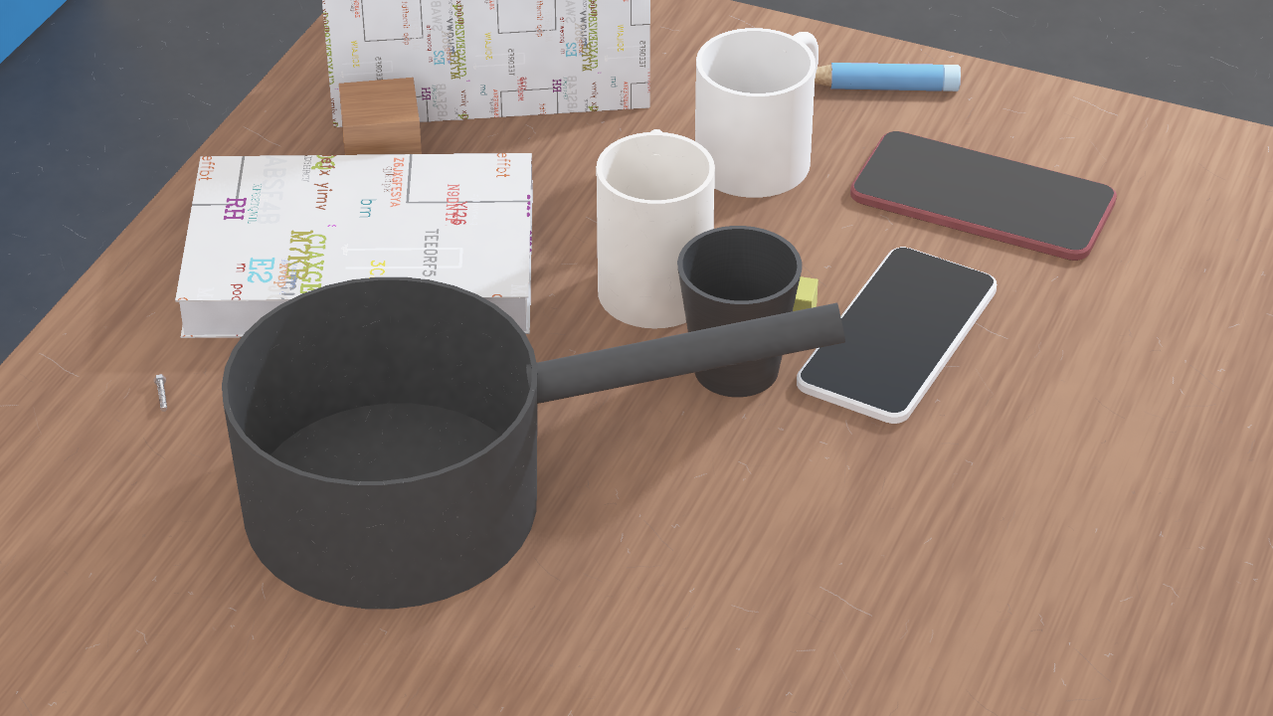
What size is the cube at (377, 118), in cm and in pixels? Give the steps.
Actual size ≈ 4.8 cm
Opposite edges: (342, 121), (418, 115)
Apparent size = √((418 − 342)² + (121 − 115)²) = 76 px
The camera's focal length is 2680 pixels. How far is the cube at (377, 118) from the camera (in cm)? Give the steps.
Distance from the camera = focal length × actual size ÷ apparent size = 2680 × 4.8 ÷ 76 = 169.3 cm
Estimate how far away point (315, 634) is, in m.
1.432
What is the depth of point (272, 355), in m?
1.499
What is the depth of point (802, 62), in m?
1.716
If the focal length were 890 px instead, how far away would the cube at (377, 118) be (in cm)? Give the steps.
Distance from the camera = focal length × actual size ÷ apparent size = 890 × 4.8 ÷ 76 = 56.2 cm
